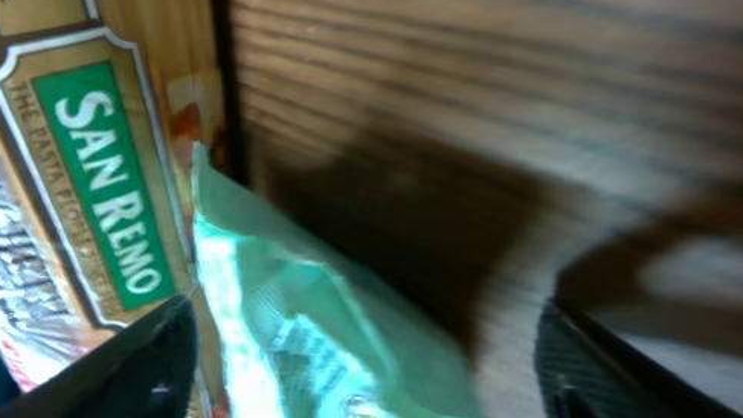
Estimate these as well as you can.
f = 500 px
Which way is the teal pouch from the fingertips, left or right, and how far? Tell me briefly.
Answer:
Best guess: 0.2 in left.
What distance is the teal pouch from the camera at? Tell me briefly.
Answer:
Around 3.6 in.
